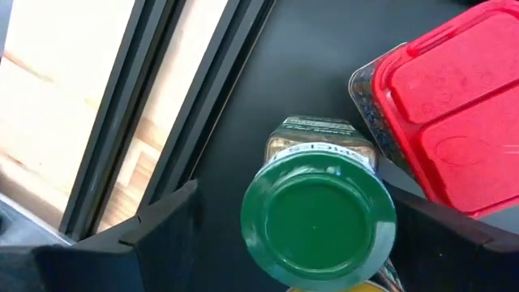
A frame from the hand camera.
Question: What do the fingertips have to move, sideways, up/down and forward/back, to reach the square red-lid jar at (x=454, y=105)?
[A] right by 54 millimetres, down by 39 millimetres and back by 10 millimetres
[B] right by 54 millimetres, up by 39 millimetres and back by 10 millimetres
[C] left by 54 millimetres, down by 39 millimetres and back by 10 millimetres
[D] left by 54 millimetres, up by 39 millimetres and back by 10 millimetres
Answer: B

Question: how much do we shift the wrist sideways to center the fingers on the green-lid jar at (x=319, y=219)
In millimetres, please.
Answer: Right by 6 millimetres

